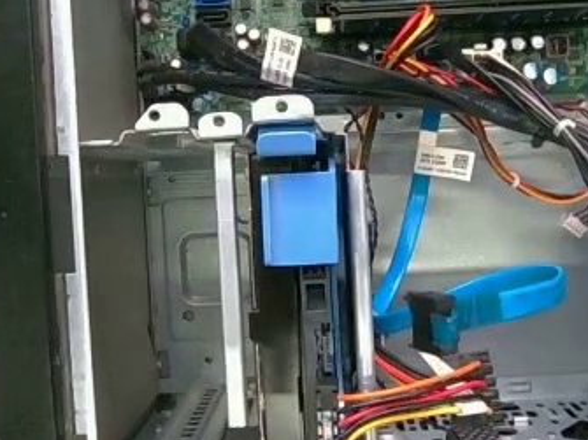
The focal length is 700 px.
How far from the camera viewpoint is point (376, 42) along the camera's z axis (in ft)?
1.064

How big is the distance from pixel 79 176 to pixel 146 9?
161mm

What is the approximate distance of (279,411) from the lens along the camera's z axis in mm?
204

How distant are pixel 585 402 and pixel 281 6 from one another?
9.51 inches

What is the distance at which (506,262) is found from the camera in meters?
0.348

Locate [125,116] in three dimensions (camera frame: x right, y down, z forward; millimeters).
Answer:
(-71, -44, 296)

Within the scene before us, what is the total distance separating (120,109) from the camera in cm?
29.0

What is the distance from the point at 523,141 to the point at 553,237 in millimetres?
52

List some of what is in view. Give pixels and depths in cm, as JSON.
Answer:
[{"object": "disk", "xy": [301, 342], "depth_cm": 20.6}]

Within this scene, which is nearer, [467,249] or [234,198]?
[234,198]

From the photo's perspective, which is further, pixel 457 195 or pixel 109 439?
pixel 457 195

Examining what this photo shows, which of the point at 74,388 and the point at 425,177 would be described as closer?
the point at 74,388

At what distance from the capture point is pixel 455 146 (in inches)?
11.66

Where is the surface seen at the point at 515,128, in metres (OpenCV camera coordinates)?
(0.089, -0.037, 0.276)

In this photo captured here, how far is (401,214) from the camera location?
35.0 centimetres

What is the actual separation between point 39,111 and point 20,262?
40mm

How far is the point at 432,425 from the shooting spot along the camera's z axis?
0.299 metres

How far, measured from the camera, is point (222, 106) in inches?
12.96
